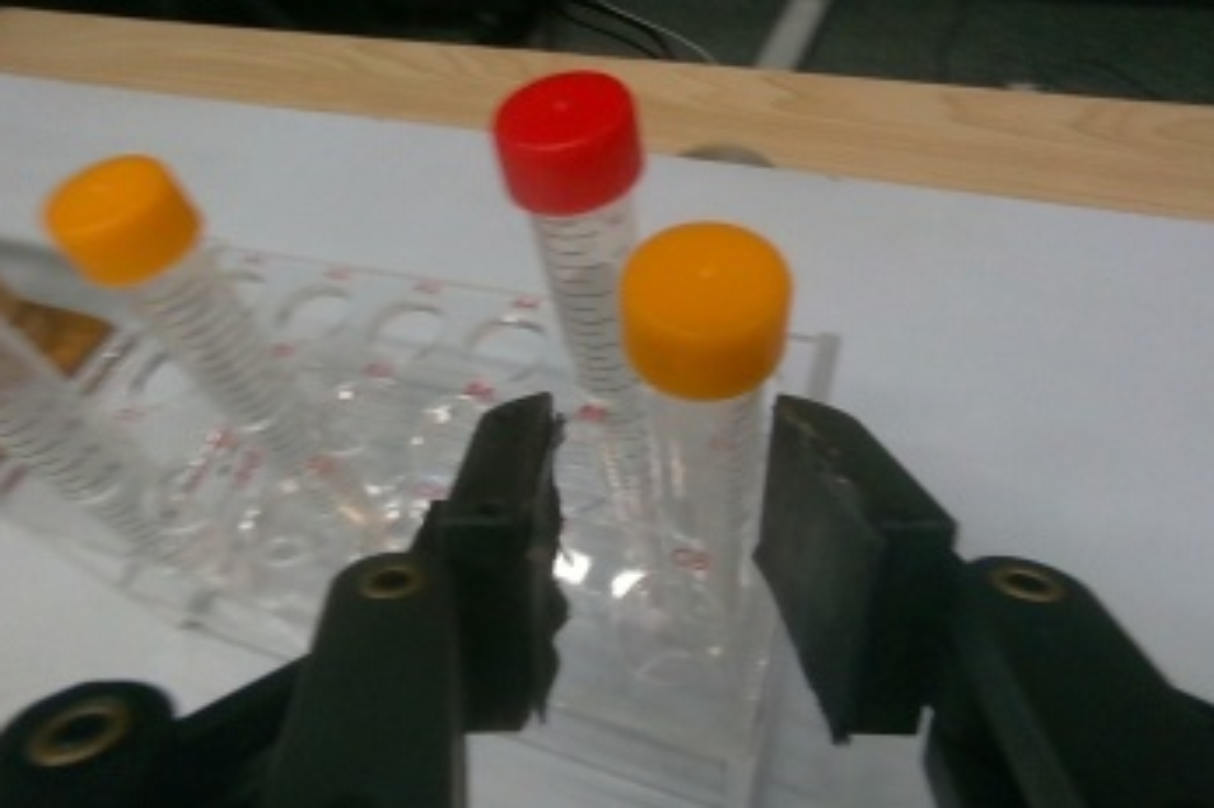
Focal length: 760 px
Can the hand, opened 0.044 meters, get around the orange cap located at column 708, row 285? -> yes
